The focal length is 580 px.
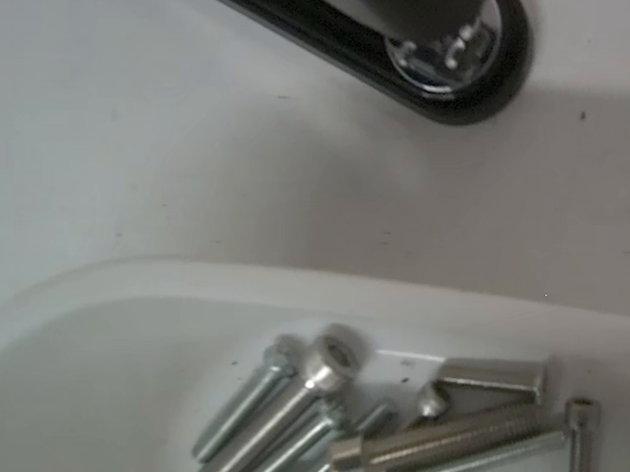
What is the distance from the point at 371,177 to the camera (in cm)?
15.3

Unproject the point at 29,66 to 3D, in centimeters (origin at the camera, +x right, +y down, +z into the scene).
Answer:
(-7.4, -4.4, 19.8)

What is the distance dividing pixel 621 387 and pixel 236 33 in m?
0.132

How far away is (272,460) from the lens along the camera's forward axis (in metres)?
0.151

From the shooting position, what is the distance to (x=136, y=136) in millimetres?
183

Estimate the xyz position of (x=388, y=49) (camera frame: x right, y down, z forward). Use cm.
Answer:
(1.8, -4.2, 14.4)

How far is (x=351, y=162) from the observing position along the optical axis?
0.156 metres

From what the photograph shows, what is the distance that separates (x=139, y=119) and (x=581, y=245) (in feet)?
0.404

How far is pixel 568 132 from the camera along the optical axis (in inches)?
5.22

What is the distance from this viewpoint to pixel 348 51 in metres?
0.150

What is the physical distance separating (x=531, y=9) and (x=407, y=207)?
5.7cm

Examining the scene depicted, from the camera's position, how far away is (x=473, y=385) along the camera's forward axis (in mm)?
134

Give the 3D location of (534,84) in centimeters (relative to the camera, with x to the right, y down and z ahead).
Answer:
(5.4, -3.6, 13.7)

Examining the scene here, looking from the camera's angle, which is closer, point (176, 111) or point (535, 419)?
point (535, 419)

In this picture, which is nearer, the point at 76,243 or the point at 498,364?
the point at 498,364

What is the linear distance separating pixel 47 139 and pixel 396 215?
102 mm

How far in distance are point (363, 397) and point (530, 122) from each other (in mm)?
76

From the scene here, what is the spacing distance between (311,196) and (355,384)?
0.152ft

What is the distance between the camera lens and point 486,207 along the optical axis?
0.460 ft

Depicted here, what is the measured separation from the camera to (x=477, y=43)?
133 mm
